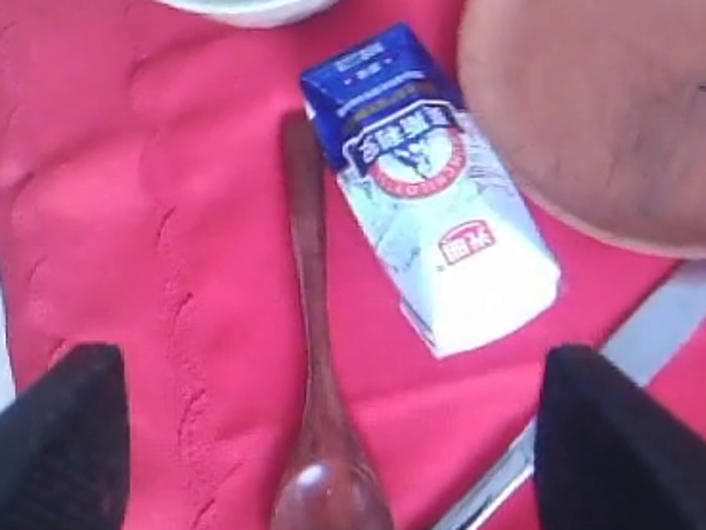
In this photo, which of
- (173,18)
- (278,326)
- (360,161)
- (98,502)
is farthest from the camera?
(173,18)

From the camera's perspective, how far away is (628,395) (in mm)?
105

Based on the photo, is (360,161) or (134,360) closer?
(360,161)

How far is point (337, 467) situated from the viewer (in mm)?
318

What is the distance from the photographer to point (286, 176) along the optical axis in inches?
14.02

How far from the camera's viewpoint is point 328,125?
1.046 ft

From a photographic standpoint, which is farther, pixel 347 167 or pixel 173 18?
pixel 173 18

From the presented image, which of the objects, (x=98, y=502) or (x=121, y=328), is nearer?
(x=98, y=502)

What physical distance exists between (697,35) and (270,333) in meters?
0.19

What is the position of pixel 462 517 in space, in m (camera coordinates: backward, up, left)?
(-0.313, -0.079, -0.034)

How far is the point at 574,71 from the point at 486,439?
0.448 feet

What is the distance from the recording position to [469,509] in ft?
1.03

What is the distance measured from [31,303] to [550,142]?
7.90 inches

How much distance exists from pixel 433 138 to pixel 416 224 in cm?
2.9

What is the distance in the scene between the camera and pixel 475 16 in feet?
1.15

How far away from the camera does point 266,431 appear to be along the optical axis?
33.2cm

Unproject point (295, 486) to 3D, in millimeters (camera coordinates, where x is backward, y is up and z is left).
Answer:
(-318, -71, 19)

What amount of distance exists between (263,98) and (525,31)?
0.345 feet

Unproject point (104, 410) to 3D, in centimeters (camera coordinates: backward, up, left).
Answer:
(-10.8, -1.6, 2.8)

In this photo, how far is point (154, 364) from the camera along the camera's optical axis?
34.3cm

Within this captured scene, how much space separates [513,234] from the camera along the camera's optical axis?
293 mm

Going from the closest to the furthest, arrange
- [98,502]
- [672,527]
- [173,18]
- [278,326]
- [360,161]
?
1. [672,527]
2. [98,502]
3. [360,161]
4. [278,326]
5. [173,18]

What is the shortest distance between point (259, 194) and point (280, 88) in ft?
0.15
